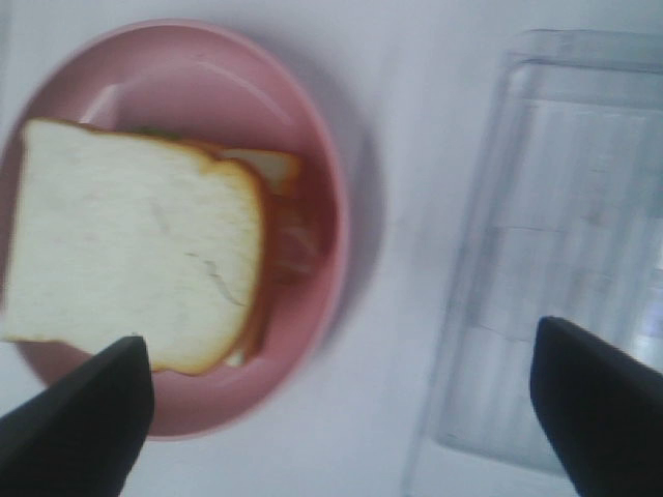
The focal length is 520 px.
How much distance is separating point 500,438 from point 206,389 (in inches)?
5.96

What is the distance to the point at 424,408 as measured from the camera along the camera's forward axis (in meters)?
0.262

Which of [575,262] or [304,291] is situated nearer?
[575,262]

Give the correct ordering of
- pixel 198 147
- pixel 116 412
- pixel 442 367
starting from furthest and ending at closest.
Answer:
pixel 442 367, pixel 198 147, pixel 116 412

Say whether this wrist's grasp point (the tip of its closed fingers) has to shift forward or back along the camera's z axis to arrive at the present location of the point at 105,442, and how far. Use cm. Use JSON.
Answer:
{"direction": "back", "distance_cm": 2.2}

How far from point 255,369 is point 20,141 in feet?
0.573

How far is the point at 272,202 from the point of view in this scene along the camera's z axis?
23.1cm

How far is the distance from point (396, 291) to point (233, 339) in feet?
0.277

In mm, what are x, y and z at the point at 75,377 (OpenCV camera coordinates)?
(-47, 27, 96)

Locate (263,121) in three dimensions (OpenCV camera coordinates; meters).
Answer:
(-0.034, -0.055, 0.264)

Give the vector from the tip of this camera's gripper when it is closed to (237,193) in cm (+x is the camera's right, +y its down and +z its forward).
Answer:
(-4.0, -4.7, 10.3)

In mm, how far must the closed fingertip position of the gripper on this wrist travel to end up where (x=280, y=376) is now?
142

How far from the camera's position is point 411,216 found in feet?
0.838

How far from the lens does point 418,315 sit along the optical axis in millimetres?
259

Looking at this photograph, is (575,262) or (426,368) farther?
(426,368)

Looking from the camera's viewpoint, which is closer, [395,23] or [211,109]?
[395,23]

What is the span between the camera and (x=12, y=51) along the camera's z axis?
12.32 inches

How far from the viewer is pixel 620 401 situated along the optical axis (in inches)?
3.45

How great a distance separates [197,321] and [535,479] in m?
0.178

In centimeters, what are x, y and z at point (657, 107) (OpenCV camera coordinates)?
(13.8, -5.2, 22.1)

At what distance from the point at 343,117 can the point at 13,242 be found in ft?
0.563

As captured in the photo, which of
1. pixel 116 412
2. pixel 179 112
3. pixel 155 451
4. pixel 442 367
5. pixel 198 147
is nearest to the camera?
pixel 116 412

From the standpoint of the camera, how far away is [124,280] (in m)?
0.245

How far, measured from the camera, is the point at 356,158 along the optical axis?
0.261m

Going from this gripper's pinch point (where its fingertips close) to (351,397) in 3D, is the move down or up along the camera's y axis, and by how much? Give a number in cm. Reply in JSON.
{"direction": "down", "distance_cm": 5.6}

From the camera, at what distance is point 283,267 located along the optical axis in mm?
239

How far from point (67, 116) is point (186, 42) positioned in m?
0.081
